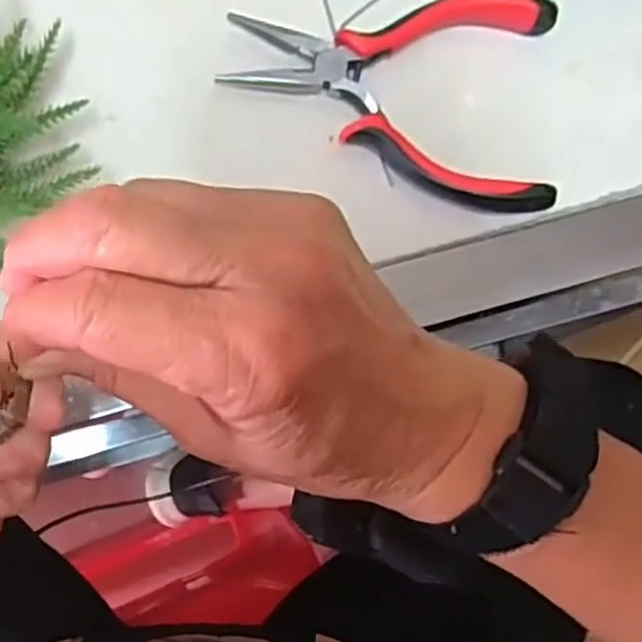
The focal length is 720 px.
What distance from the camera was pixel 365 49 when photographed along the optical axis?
1.070 ft

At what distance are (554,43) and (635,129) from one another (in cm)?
4.9

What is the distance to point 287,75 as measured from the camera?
32.3 cm

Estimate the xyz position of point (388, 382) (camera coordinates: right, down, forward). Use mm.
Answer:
(16, 17, 193)

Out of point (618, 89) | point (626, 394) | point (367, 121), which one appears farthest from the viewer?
point (626, 394)

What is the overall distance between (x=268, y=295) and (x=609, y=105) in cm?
23.6

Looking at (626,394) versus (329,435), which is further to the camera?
(626,394)

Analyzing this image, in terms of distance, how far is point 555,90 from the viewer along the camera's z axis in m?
0.351

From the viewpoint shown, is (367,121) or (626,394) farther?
(626,394)

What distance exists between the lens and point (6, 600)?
0.426m

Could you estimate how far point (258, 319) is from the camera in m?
0.163

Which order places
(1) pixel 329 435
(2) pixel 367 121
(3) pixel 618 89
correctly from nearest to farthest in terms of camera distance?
(1) pixel 329 435, (2) pixel 367 121, (3) pixel 618 89

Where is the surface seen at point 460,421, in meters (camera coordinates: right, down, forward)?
(0.037, 0.030, 0.211)

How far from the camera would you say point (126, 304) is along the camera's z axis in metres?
0.168

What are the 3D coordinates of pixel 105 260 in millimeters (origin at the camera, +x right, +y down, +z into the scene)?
(-51, -14, 170)

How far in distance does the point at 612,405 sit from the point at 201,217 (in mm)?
528

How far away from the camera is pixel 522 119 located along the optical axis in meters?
0.346

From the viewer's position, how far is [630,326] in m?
0.872

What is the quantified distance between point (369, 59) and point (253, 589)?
38.4 cm

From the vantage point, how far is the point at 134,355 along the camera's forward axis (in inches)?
6.55

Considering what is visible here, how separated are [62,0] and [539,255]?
22.2 centimetres
